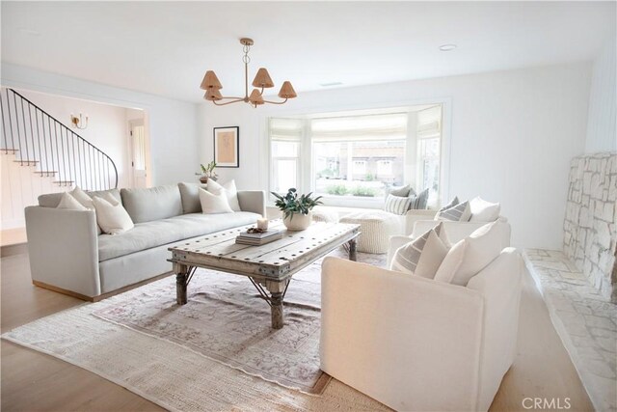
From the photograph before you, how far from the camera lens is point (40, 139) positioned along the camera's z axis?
6020mm

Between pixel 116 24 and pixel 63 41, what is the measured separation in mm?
874

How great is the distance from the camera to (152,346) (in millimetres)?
2111

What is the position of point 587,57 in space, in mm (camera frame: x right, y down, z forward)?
(3110, -1654, 3750)

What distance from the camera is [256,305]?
2707 mm

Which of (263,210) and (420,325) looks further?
(263,210)

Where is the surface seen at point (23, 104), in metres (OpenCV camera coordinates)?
(-4.88, -1.73, 5.77)

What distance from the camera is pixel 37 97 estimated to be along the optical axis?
6.02 m

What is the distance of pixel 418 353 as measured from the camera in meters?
1.44

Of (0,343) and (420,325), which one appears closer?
(420,325)

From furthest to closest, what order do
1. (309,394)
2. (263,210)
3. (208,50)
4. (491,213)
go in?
(263,210) → (208,50) → (491,213) → (309,394)

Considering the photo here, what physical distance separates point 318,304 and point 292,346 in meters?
0.64

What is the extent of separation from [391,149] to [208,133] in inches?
141

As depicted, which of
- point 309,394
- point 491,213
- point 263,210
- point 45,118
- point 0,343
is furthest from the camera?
point 45,118

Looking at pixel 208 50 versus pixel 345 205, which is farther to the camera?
pixel 345 205

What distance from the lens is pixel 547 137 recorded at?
4133 millimetres

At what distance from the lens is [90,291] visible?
110 inches

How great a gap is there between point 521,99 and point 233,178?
188 inches

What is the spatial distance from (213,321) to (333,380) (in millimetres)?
1048

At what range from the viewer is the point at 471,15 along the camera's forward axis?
2.72m

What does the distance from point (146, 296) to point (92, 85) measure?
3.71 meters

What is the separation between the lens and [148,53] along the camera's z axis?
12.2 feet

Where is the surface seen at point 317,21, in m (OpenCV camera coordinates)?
(0.08, -1.55, 2.84)
